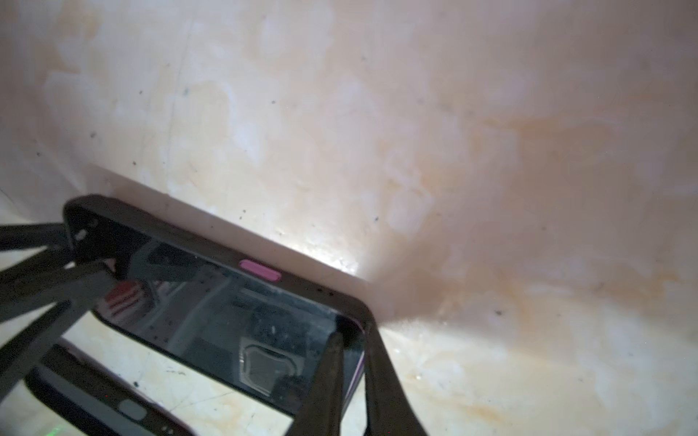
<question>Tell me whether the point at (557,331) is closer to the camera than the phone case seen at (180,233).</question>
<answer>Yes</answer>
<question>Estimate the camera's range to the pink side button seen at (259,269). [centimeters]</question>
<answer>10.3 centimeters</answer>
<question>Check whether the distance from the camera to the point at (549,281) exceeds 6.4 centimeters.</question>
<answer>Yes</answer>
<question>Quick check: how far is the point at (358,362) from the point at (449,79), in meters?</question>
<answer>0.104 meters</answer>
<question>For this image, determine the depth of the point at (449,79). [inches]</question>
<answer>2.7 inches</answer>
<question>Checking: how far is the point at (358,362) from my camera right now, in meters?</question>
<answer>0.104 meters</answer>
